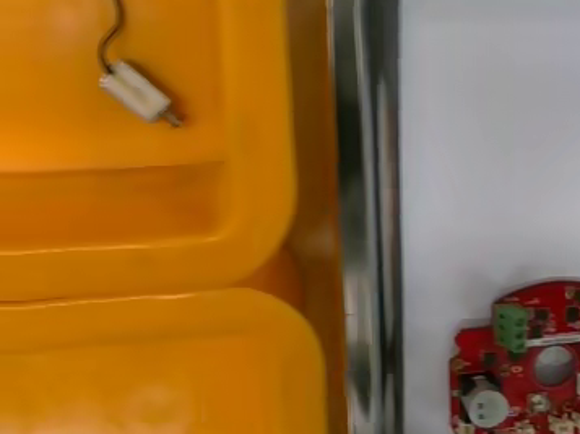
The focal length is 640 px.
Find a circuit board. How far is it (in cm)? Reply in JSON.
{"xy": [553, 374], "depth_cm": 27.3}
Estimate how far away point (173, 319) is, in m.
0.177
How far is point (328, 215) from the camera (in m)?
0.244
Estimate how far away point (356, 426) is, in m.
0.243
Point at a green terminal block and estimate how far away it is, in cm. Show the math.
Location: (509, 324)
Endpoints: (510, 304), (510, 351)
Size in the image = 351 - 304 = 47 px
Actual size ≈ 1.9 cm
Depth = focal length * actual size / size in the image = 640 * 1.9 / 47 = 25.9 cm
